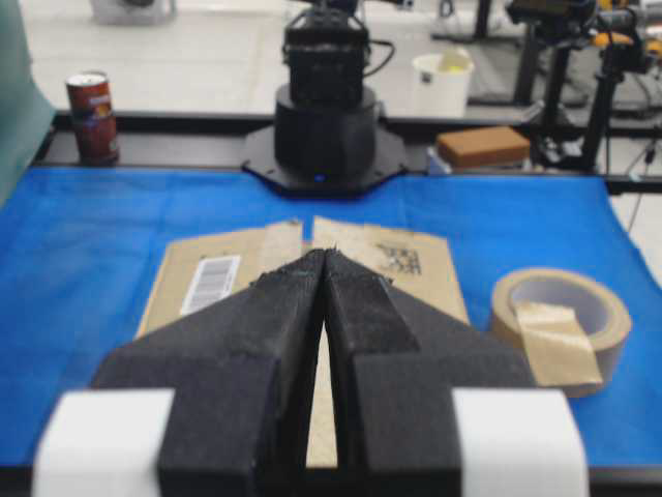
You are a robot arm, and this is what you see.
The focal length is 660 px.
**Question:** which one closer to camera, pixel (120, 217) or the brown block at (480, 145)?
**Answer:** Pixel (120, 217)

**Question:** which one closer to camera, pixel (437, 273) or pixel (308, 29)?
**Answer:** Pixel (437, 273)

**Question:** which one closer to camera, pixel (501, 127) or pixel (178, 314)?
**Answer:** Pixel (178, 314)

**Question:** which one closer to camera, the red can at (92, 115) or pixel (110, 232)?
**Answer:** Pixel (110, 232)

**Question:** Where along the depth axis is pixel (589, 363), counting from the camera? No need to be exact.
**Answer:** Approximately 469 mm

